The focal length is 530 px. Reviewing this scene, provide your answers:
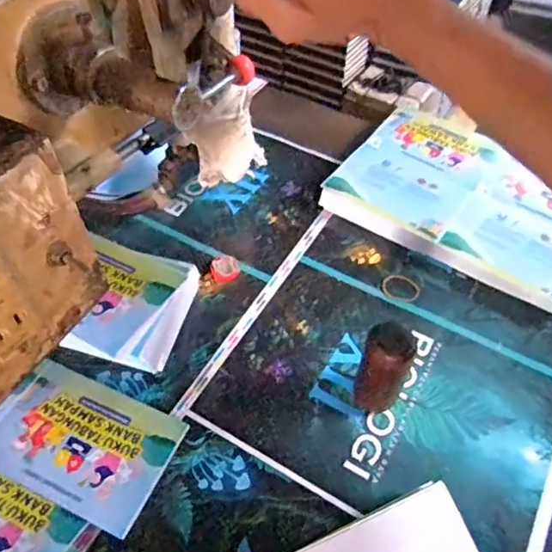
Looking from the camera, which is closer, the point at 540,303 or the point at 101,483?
the point at 101,483

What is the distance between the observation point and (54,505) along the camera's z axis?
1.432 feet

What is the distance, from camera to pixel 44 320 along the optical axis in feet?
1.032

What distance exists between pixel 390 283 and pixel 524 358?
15.7 centimetres

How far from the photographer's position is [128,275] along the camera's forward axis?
20.48 inches

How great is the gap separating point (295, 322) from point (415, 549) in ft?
0.779

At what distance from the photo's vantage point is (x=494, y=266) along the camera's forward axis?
57.9 cm

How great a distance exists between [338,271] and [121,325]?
25.4 cm

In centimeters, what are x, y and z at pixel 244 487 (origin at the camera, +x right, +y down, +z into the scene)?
(-2.7, 18.3, 45.9)

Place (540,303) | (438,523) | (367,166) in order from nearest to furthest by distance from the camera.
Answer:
(438,523)
(540,303)
(367,166)

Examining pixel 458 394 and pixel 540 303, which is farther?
pixel 540 303

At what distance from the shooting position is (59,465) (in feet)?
1.497

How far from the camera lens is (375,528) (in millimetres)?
430

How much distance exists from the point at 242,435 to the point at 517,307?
1.077ft

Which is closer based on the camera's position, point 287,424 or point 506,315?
point 287,424

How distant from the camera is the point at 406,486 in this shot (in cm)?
46.3

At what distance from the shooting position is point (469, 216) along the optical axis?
24.46 inches

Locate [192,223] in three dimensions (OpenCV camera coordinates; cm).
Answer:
(-10.4, -6.5, 65.8)

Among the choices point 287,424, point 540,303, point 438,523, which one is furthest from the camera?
point 540,303

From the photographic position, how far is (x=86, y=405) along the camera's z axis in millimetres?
495

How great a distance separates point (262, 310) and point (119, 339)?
15.7 centimetres

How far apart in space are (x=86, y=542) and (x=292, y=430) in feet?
0.640

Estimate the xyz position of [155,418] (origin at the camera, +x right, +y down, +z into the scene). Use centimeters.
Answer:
(-11.3, 13.3, 49.4)
